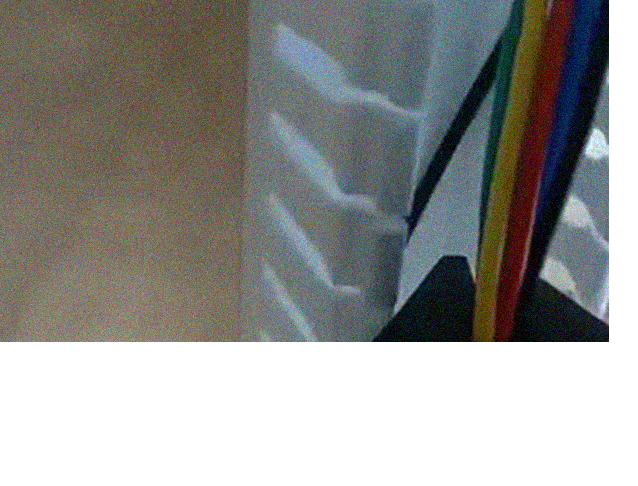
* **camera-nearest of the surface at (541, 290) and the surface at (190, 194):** the surface at (541, 290)
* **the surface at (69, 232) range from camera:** 11 cm
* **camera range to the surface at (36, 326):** 12 cm
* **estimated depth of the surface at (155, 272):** 12 cm
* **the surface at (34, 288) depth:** 12 cm
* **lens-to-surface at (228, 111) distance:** 11 cm
